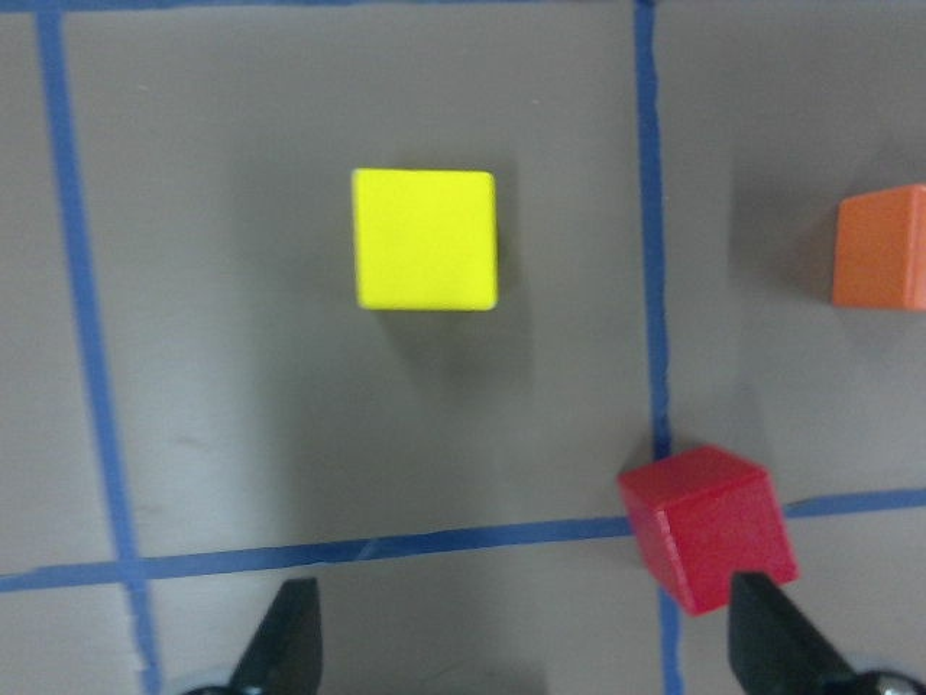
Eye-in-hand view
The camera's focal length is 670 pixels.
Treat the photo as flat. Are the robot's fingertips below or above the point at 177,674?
Above.
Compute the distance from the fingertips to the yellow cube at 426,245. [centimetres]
13.1 cm.
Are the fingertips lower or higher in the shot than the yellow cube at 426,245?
Lower.
